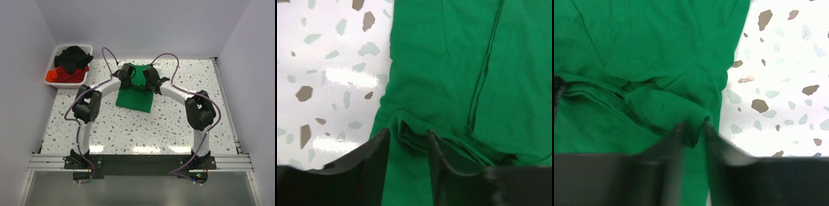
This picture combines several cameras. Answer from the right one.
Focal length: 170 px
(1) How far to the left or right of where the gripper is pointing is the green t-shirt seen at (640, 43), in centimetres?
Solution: 6.4 centimetres to the left, approximately.
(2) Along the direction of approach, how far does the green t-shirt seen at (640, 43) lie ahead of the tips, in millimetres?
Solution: Approx. 104 millimetres.
